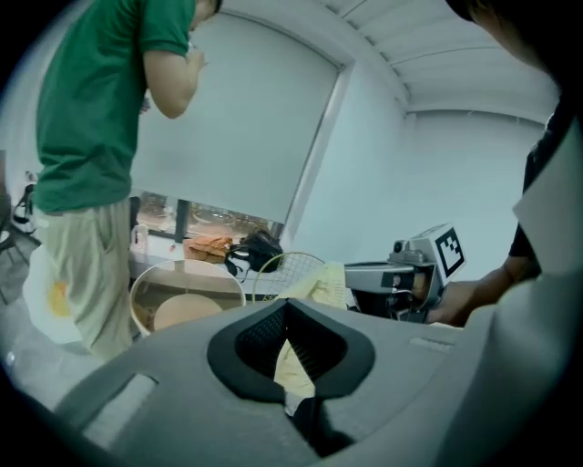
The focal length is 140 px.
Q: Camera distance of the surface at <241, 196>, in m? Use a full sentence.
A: Along the camera's viewing axis, the surface at <241, 196> is 1.056 m out.
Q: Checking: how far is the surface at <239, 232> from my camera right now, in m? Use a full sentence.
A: In camera coordinates, the surface at <239, 232> has a depth of 1.252 m.
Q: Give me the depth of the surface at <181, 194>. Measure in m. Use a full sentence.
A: The distance from the camera to the surface at <181, 194> is 0.872 m.
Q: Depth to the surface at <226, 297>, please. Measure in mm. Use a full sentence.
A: The surface at <226, 297> lies at roughly 857 mm from the camera.
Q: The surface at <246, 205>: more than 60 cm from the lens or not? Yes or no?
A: Yes
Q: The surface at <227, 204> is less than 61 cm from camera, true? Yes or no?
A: No
